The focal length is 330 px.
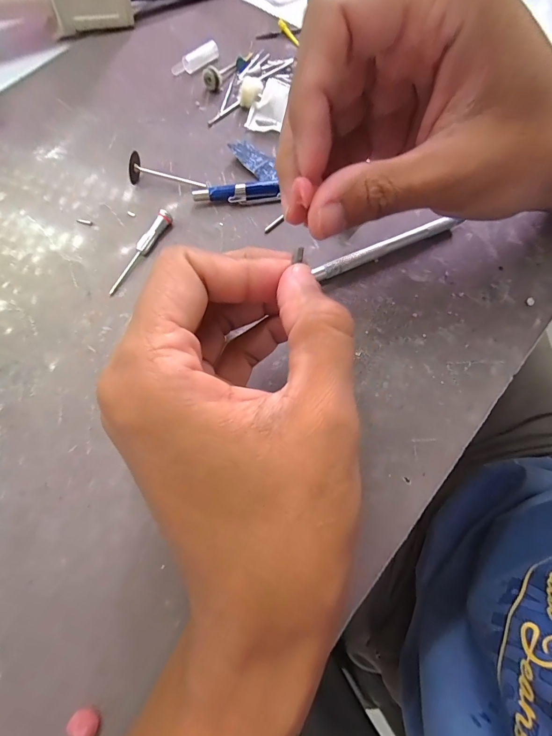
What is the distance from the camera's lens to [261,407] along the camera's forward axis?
0.095m

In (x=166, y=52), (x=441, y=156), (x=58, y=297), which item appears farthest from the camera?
(x=166, y=52)

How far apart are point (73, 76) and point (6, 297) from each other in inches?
7.79

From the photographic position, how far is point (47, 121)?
0.241 m

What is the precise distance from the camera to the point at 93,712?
0.126 m

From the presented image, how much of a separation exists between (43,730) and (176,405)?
0.147 metres

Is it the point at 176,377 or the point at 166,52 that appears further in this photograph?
the point at 166,52

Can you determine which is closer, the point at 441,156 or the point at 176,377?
the point at 176,377

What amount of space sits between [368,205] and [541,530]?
316mm

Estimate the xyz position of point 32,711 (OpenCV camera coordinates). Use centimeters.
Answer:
(-9.3, 13.2, 12.8)

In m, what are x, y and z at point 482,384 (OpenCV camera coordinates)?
(0.107, 0.009, 0.173)

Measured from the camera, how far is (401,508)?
153 mm

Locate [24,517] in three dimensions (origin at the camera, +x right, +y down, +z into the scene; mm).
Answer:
(-115, 68, 152)

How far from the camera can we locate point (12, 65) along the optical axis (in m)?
0.259

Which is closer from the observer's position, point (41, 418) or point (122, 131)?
point (41, 418)

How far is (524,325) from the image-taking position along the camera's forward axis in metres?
0.185

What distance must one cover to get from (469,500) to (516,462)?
0.074 meters

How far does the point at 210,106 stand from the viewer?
0.244 m

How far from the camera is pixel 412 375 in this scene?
0.574ft

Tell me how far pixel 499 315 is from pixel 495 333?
0.012 m

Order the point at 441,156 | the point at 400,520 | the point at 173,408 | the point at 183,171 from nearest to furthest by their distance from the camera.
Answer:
1. the point at 173,408
2. the point at 441,156
3. the point at 400,520
4. the point at 183,171

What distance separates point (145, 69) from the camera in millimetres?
260

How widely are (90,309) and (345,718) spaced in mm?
416
